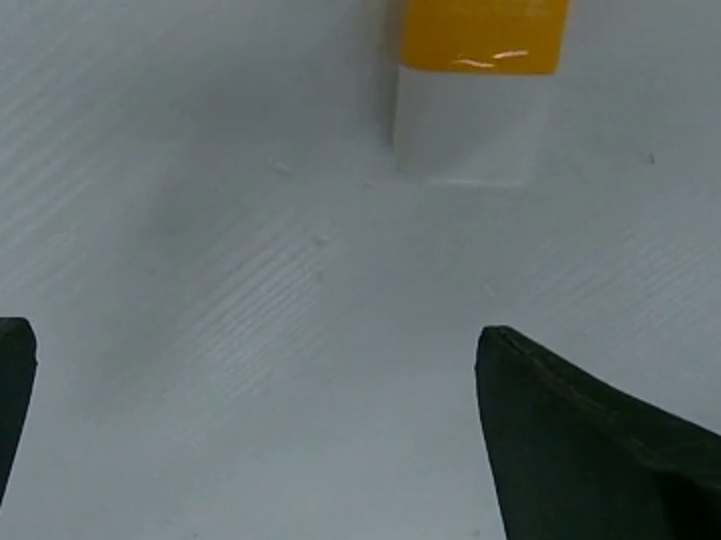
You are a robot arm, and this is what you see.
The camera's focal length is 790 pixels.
| the point at 452,11 depth value | 162 millimetres |
| the point at 615,3 depth (from camera) | 186 millimetres |
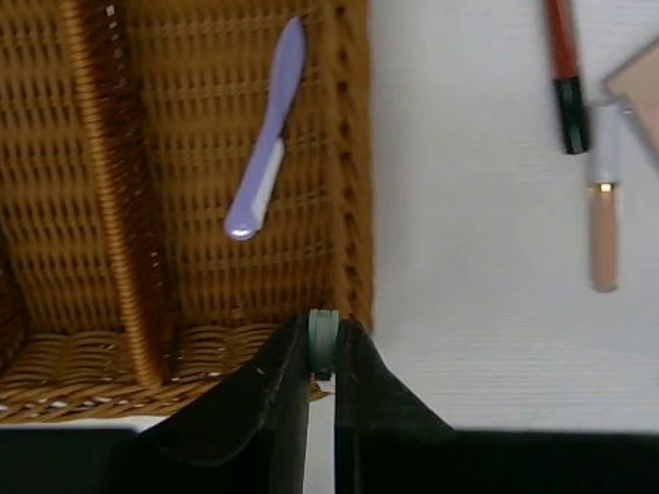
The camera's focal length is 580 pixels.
| the point at 383,46 depth value | 268 millimetres |
| the point at 257,30 depth (from camera) | 257 millimetres |
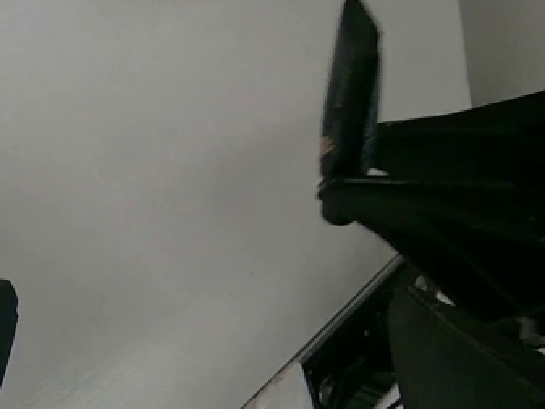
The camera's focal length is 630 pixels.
| the point at 443,52 depth value | 654 millimetres |
| the point at 165,296 depth (from camera) | 411 millimetres |
